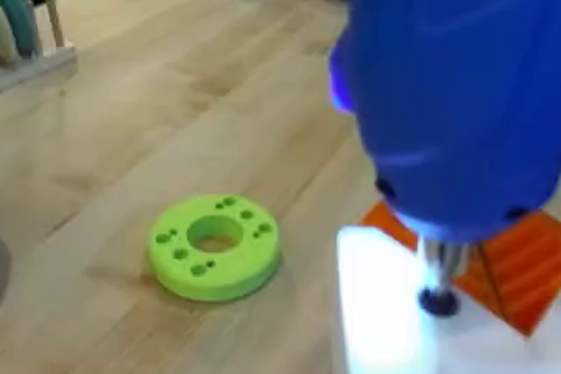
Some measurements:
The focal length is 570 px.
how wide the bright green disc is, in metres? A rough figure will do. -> 0.08m.
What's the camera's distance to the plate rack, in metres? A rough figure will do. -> 0.56m.
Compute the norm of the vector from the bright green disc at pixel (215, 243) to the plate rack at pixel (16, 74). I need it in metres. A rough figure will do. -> 0.31m.
